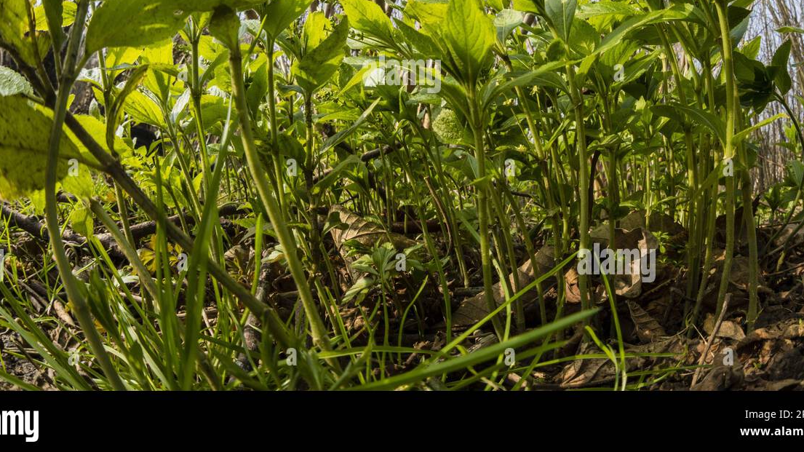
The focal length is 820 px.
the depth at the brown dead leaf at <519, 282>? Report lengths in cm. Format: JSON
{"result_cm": 41.2}
